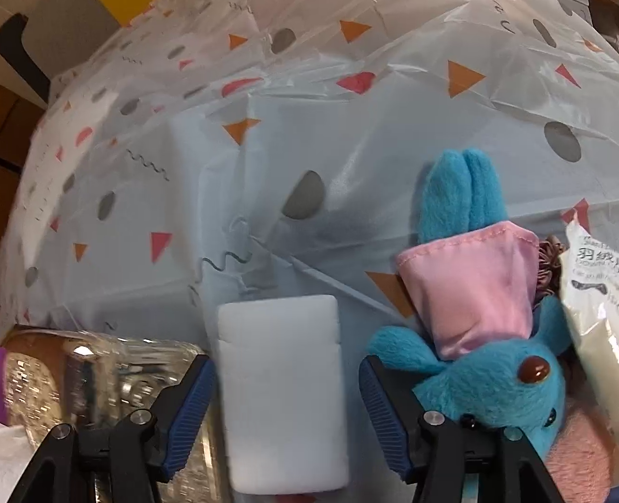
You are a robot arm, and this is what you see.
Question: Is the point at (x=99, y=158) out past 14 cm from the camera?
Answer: Yes.

